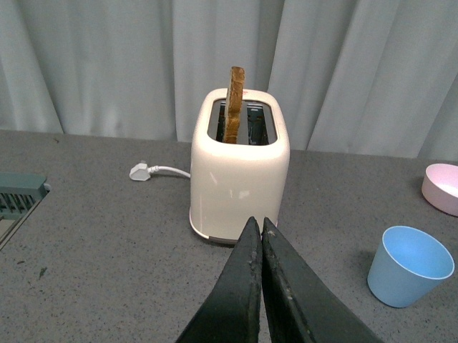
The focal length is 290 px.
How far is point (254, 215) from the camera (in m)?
0.381
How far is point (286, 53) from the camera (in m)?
0.519
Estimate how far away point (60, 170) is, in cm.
55.7
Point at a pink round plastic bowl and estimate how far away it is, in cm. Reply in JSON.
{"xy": [439, 189], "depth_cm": 51.1}
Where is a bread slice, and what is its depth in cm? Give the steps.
Pixel: (232, 108)
Edge pixels: (229, 143), (237, 66)
Span in pixels = sqrt((237 - 229)^2 + (143 - 66)^2) = 77 px
Actual span: about 9.5 cm
Distance = focal length * actual span / span in pixels = 290 * 9.5 / 77 = 35.8 cm
